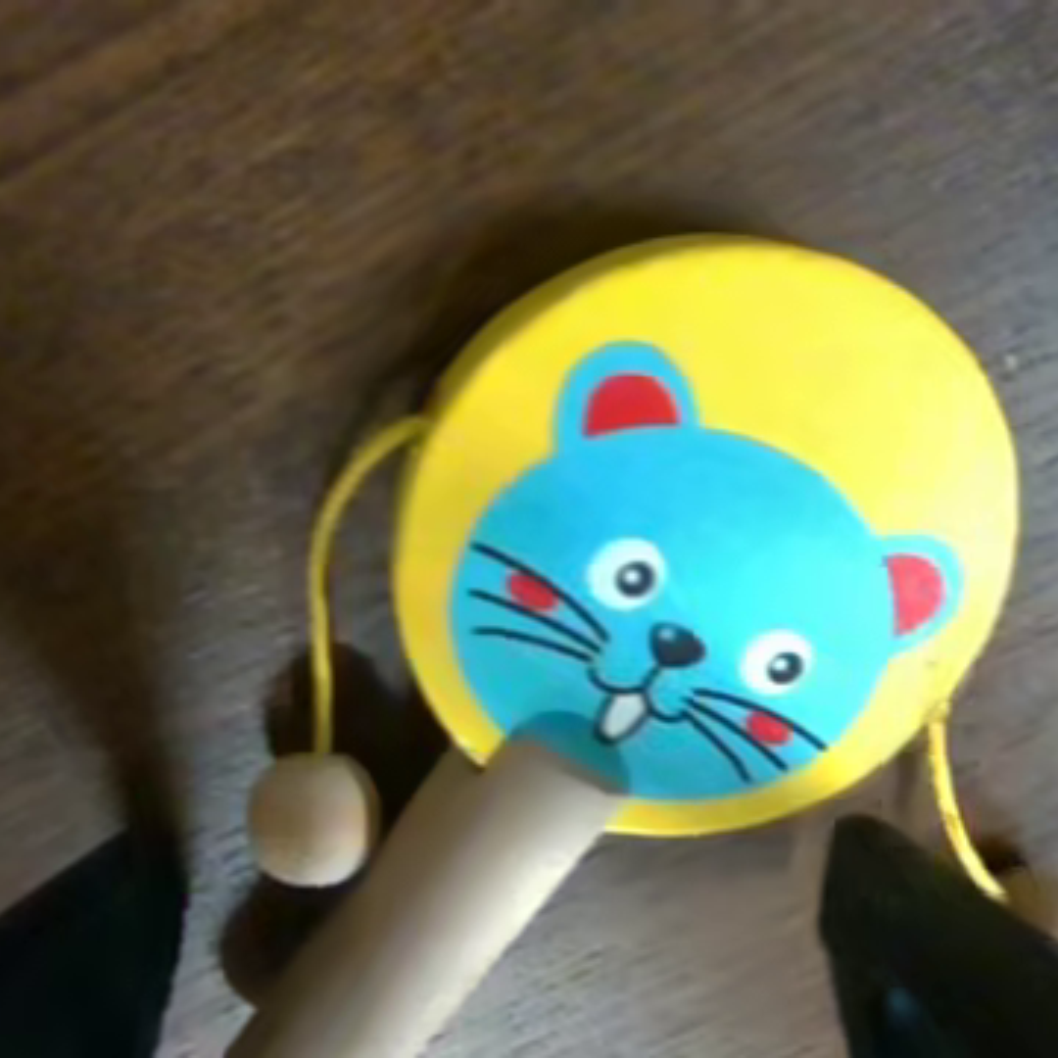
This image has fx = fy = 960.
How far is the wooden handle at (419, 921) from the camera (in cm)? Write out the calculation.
Physical size: about 1.4 cm
Edge pixels: (362, 879), (487, 972)
Size in the image = sqrt((487 - 362)^2 + (972 - 879)^2) = 156 px
Depth = focal length * physical size / size in the image = 960 * 1.4 / 156 = 8.6 cm
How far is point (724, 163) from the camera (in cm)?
7.2
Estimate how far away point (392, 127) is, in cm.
6.9
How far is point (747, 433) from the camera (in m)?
0.071
